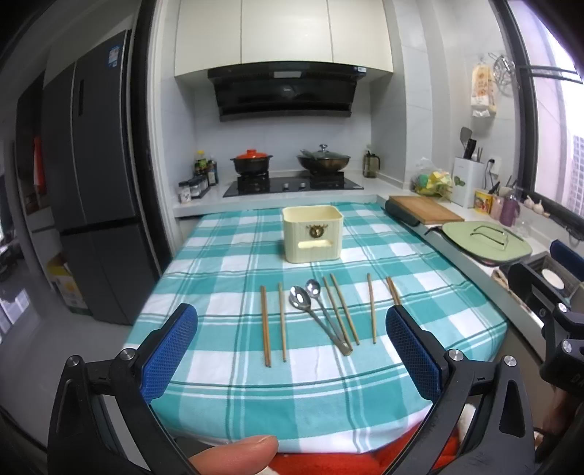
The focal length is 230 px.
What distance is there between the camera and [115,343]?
1.108 metres

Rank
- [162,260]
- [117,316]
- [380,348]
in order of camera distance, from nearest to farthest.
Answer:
1. [380,348]
2. [162,260]
3. [117,316]

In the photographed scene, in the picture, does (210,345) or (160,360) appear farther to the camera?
(210,345)

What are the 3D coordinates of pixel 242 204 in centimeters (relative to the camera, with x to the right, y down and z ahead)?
(-22.6, -17.9, 103.8)

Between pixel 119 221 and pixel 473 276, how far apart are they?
149.3 cm

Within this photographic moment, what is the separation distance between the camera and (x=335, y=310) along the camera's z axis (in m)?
0.452

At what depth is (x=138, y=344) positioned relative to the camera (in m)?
0.353

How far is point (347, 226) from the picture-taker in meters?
0.856

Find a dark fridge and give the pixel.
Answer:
[91, 183]

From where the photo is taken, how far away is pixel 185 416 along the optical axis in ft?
0.768

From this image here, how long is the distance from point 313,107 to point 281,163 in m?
0.459

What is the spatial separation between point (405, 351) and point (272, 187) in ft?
3.956

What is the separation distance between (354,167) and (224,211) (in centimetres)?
105.1

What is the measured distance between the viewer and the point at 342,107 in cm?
129.9

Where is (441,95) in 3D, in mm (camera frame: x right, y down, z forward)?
(839, -811, 842)

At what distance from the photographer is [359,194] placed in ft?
3.527

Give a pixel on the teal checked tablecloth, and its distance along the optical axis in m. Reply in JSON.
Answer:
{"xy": [225, 262], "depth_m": 0.651}

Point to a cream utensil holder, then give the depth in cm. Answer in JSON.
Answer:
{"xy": [312, 233], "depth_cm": 59.6}

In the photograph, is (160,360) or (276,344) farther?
(276,344)

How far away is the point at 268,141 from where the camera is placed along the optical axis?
145.6 centimetres
